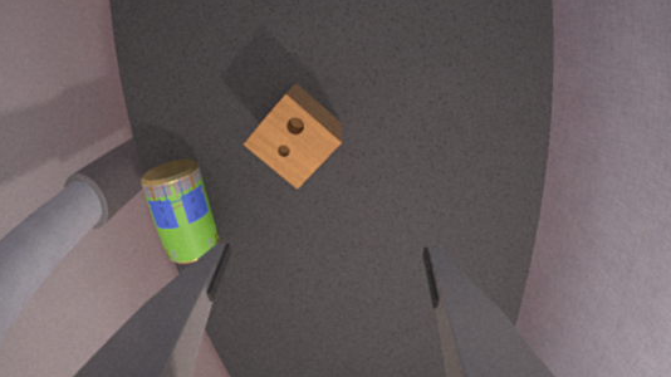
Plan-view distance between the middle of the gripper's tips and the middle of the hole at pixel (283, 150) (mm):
61 millimeters
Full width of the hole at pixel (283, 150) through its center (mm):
12 millimeters
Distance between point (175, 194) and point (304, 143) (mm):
159 millimeters
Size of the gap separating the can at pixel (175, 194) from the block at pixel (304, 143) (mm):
83 millimeters
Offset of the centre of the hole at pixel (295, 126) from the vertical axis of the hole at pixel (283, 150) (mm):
27 millimeters
